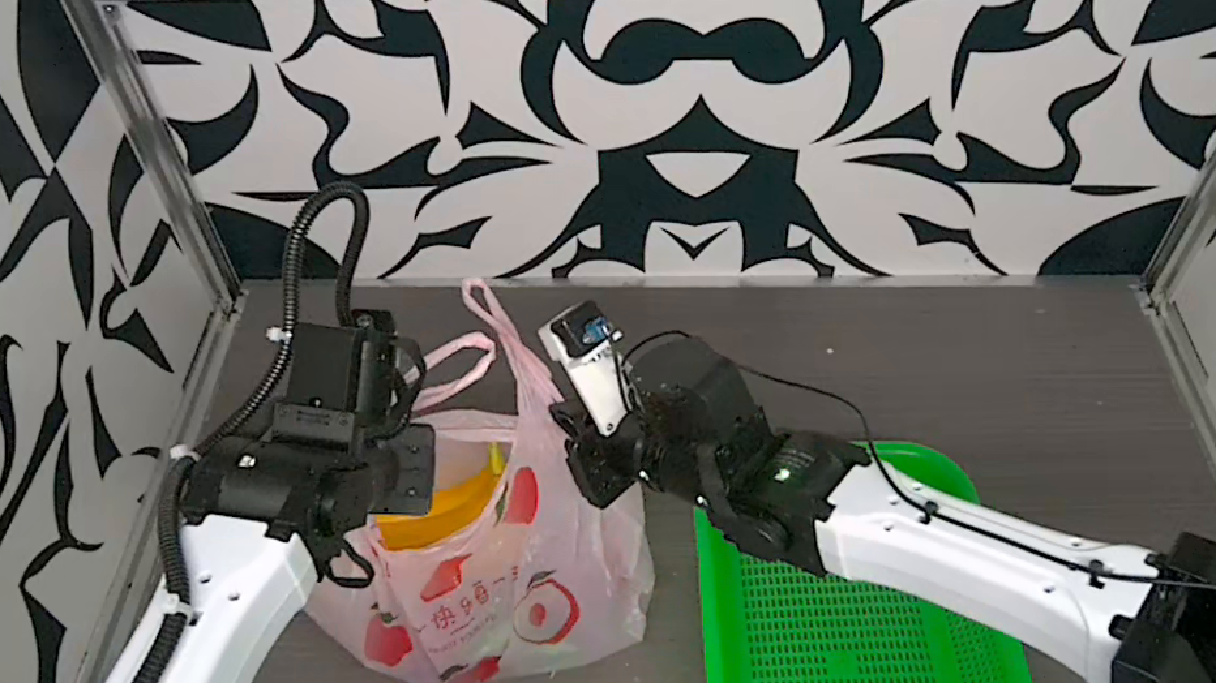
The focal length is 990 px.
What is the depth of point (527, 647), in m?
0.85
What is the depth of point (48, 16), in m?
0.96
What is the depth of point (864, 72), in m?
1.07
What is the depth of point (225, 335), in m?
1.25
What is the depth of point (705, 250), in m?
1.26
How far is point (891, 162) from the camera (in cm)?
117.5
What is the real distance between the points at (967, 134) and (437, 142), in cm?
60.9
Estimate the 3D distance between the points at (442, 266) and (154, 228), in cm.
33.5
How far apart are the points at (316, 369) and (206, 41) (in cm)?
61.7
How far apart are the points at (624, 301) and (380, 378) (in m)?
0.68
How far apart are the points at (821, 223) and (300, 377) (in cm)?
79.1
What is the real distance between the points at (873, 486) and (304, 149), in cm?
83.1
